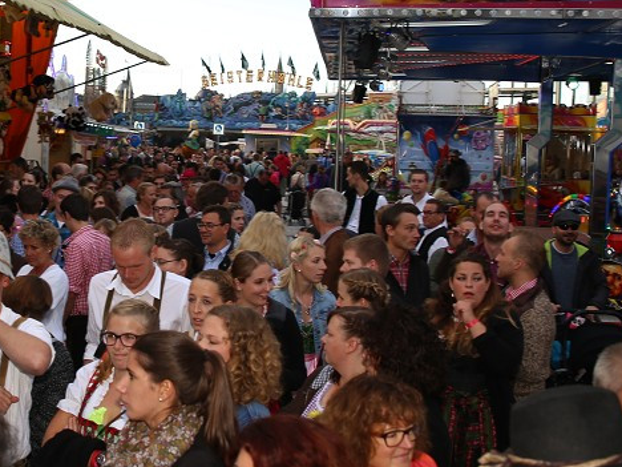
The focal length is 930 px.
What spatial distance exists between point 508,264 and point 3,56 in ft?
41.7

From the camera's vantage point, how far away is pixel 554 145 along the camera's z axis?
20.1 metres

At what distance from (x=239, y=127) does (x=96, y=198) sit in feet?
157

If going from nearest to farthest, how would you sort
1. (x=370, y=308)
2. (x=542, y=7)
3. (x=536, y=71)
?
(x=370, y=308) < (x=542, y=7) < (x=536, y=71)

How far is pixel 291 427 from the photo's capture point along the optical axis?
242 cm

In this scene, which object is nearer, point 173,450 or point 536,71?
point 173,450

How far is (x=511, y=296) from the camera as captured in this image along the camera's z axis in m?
5.11

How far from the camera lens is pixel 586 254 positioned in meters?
6.52

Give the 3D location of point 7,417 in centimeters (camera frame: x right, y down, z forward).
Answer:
(-124, 76, 371)

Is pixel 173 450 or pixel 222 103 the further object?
pixel 222 103

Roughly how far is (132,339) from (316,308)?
2199mm

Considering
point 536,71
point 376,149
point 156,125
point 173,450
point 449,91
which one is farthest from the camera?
point 156,125

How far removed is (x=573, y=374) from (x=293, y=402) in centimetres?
167

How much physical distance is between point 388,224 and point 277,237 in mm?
1000

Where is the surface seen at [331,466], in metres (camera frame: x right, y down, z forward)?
(0.05, 0.58, 2.39)

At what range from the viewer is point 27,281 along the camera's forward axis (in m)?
4.32

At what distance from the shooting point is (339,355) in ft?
12.2

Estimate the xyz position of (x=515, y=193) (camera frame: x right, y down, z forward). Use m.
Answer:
(3.89, -0.80, 18.73)

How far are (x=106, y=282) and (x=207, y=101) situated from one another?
5813 cm

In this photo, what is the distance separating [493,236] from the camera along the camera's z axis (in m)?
7.07

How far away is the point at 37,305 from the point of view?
14.4 ft

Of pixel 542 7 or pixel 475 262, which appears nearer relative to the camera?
pixel 475 262

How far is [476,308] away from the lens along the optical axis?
447 centimetres
